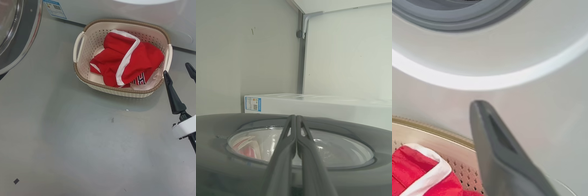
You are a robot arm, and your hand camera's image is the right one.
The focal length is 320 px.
I'm trying to tell which is farther from the camera, the point at 575,55 or the point at 418,189. point at 418,189
Check which of the point at 459,99 and the point at 569,63 is farther from the camera. point at 459,99
camera to the washing machine near 564,42 distance pls
Measure in metres. Roughly is fine. Just the number. 0.34
I want to know how far the point at 528,120 is from the camera. Measure in metres. Roughly is fine. Just the number. 0.40
How far away does the point at 449,153 sit from the point where this was shot (metres)? Roughly is fine. Just the number. 0.49
How long would a straight line from the washing machine near 564,42 to the point at 575,55 be (metres)? Roughly is fine. Just the number. 0.02
Need depth of the point at 579,166 from the camera. Measure in metres. Roughly is fine. Just the number. 0.40
